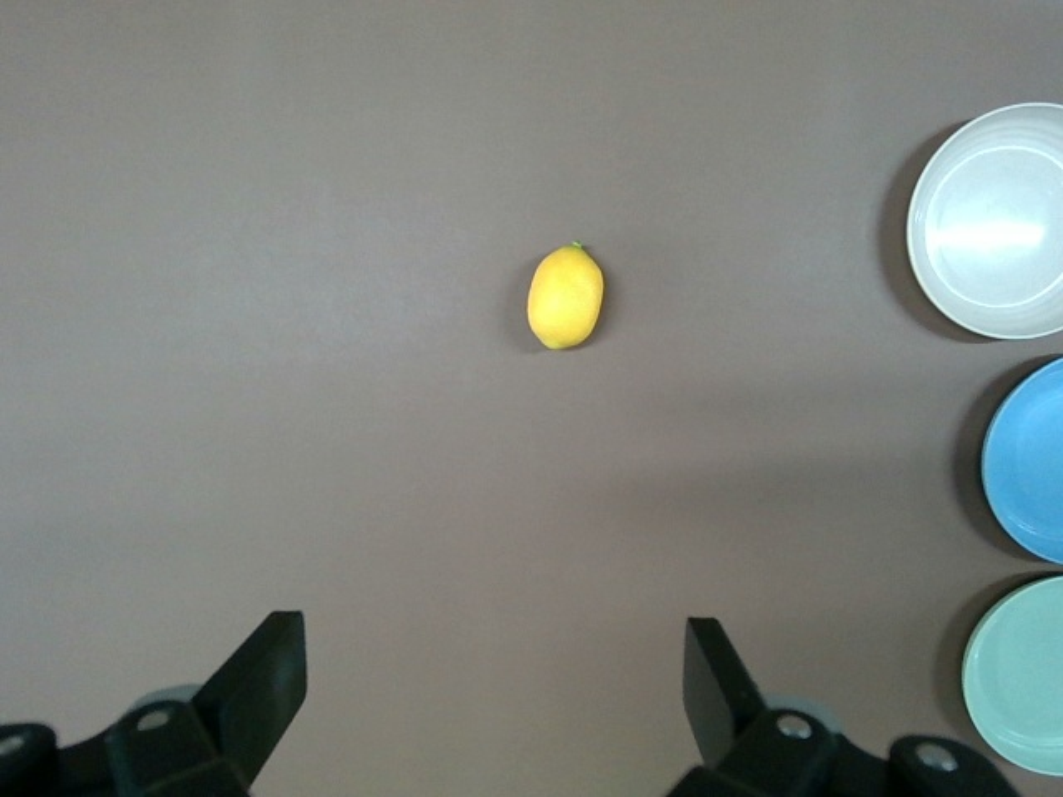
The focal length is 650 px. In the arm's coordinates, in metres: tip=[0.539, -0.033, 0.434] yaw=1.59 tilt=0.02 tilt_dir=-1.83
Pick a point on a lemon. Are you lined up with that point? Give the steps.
Lemon: at (567, 289)
Spot straight below the gripper: (536, 434)
Offset right in the picture ≈ 0.028 m
Offset up in the picture ≈ 0.125 m
Picture right, in the arm's axes = (cos(yaw), sin(yaw)) = (cos(1.59), sin(1.59)) = (-0.019, 1.000)
Picture up, in the arm's axes = (-sin(yaw), cos(yaw)) = (-1.000, -0.019)
Move = offset right · picture right + offset up · picture up = 0.028 · (-0.019, 1.000) + 0.125 · (-1.000, -0.019) = (-0.126, 0.026) m
Goal = tip + move = (0.539, -0.033) + (-0.126, 0.026) = (0.413, -0.007) m
Length of the move = √((-0.126)² + 0.026²) = 0.129 m
Lined up (within 0.02 m)? 0.129 ≥ 0.02, so no
